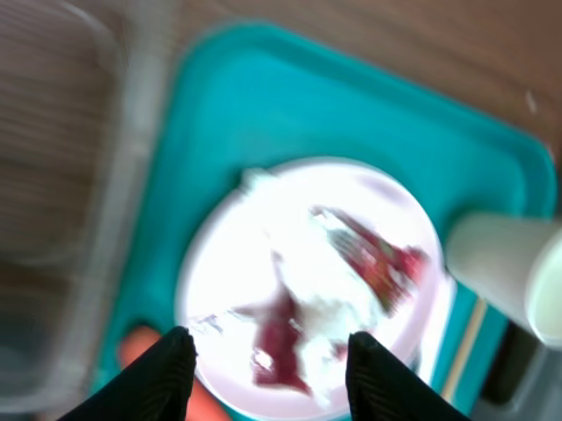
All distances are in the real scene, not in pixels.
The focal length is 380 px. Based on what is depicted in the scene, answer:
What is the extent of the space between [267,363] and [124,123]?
0.595 ft

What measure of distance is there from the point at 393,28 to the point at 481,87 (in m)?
0.09

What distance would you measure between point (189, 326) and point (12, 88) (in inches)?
6.58

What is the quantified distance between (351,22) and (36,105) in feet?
0.64

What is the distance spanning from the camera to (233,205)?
0.731 ft

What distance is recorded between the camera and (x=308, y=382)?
26.6 cm

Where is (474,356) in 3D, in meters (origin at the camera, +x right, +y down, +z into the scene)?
(0.167, 0.126, 0.329)

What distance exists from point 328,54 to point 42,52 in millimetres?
160

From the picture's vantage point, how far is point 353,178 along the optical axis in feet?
0.81

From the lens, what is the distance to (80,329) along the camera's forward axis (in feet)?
0.77

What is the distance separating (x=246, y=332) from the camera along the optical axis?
0.26 m

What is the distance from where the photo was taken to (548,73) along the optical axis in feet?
1.00

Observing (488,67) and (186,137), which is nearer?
(186,137)

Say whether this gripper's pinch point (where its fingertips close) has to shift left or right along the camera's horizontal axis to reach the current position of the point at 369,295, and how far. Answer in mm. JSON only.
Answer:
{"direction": "right", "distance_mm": 58}

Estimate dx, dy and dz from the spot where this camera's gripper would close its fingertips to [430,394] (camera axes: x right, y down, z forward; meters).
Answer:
(0.028, -0.004, -0.032)

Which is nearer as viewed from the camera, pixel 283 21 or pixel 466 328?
pixel 283 21

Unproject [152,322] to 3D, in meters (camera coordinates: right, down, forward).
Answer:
(-0.084, 0.073, 0.245)

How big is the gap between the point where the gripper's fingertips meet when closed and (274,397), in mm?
207

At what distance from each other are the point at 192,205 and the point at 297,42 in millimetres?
117

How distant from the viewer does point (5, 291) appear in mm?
217

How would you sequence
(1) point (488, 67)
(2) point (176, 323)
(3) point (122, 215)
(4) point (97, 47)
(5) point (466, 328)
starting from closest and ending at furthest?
(4) point (97, 47)
(3) point (122, 215)
(2) point (176, 323)
(1) point (488, 67)
(5) point (466, 328)

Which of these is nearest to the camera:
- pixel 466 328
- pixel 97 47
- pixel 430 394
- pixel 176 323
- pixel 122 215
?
pixel 430 394

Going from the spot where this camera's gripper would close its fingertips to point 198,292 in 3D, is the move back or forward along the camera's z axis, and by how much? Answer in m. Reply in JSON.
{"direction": "forward", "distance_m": 0.144}

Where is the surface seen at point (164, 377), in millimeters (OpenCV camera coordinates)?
(-22, 32, 71)

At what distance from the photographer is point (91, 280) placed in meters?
0.23

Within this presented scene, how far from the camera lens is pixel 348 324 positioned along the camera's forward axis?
24.8 centimetres

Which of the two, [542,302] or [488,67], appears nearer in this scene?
[542,302]
